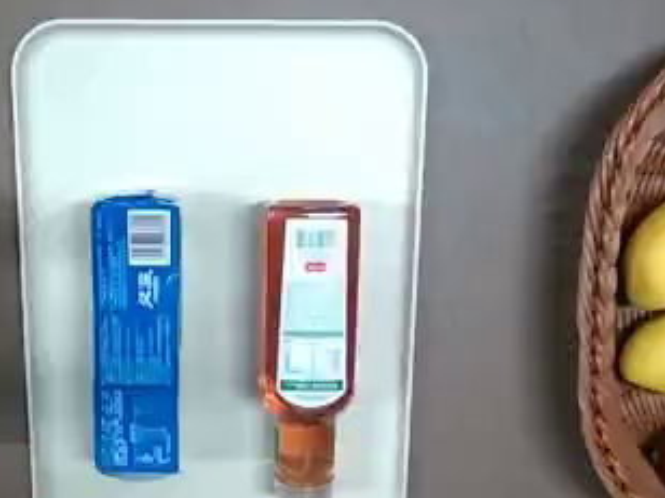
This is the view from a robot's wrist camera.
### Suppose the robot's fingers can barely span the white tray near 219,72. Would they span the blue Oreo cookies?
yes

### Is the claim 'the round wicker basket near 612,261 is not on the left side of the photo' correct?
yes

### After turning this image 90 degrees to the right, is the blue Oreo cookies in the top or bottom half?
top

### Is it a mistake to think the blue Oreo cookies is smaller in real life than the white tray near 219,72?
no

